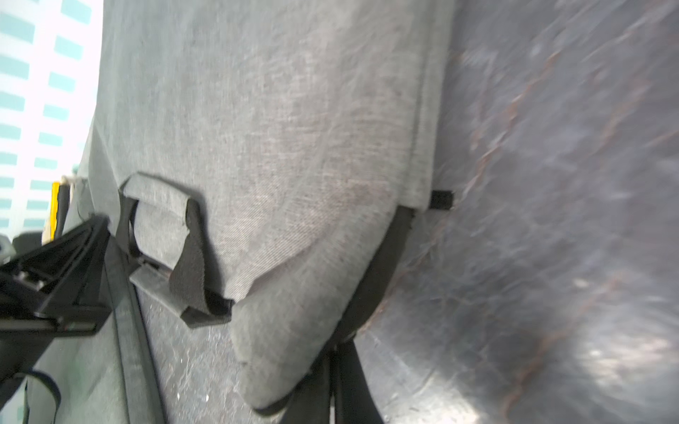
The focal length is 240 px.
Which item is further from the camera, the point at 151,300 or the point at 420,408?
the point at 151,300

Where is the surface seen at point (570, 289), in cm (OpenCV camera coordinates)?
(7.9, 2.6, 7.9)

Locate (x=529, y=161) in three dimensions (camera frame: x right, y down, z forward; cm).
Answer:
(7.1, -1.6, 8.6)

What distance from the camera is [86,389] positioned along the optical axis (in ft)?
0.819

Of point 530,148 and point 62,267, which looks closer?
point 530,148

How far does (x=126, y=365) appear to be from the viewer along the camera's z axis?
0.798 feet

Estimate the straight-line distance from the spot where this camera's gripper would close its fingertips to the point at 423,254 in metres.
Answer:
0.051

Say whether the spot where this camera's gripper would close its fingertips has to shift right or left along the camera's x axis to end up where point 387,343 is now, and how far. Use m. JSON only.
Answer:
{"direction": "right", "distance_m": 0.025}

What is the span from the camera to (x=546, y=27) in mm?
85

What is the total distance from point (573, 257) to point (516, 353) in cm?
3.7

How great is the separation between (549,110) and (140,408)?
1.198ft

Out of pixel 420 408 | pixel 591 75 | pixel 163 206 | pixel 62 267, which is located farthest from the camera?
pixel 62 267

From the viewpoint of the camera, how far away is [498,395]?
0.088 metres

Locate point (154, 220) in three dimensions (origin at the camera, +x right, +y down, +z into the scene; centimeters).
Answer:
(-15.0, 1.0, 19.8)

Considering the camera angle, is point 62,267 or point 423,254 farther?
point 62,267

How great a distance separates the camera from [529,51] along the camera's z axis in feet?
0.287

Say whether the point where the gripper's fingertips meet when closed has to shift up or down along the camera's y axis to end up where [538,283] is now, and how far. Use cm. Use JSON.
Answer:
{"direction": "up", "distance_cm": 2.6}

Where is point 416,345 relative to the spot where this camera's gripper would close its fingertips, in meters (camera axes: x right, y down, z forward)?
(0.036, 0.006, 0.010)

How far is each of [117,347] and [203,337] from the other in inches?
5.19

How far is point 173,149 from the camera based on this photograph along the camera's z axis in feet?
0.563

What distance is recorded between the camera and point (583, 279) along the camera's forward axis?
0.077 metres

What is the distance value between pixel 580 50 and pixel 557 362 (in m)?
0.098

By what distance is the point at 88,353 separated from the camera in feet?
0.847

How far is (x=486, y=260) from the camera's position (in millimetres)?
92

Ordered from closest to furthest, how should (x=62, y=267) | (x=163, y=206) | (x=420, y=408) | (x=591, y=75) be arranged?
(x=591, y=75)
(x=420, y=408)
(x=163, y=206)
(x=62, y=267)

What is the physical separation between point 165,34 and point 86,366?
0.324 m
